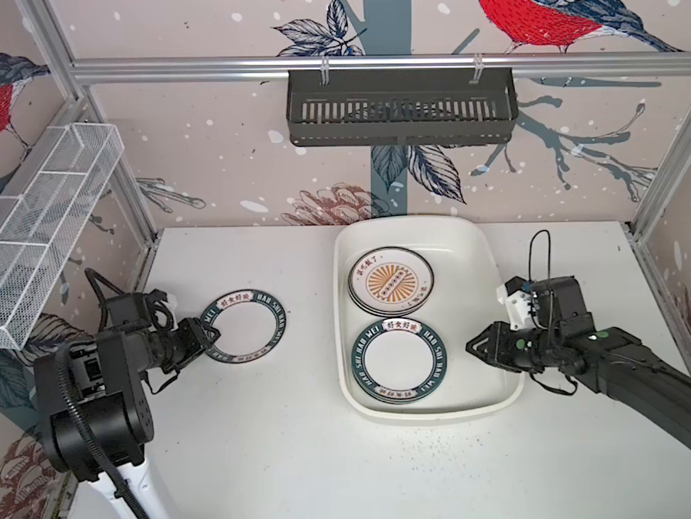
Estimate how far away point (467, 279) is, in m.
1.135
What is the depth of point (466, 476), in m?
0.868
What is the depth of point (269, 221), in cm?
126.3
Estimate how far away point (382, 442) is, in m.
0.905
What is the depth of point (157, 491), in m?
0.582
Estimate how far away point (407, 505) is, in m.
0.853
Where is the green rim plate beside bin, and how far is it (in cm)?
(401, 360), 98.8 cm
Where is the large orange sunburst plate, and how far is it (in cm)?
(387, 280), 110.8 cm
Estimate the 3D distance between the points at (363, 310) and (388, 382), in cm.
17.5
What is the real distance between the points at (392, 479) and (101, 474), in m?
0.479
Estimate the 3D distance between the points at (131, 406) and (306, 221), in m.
0.791
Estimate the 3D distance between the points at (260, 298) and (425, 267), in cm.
36.2
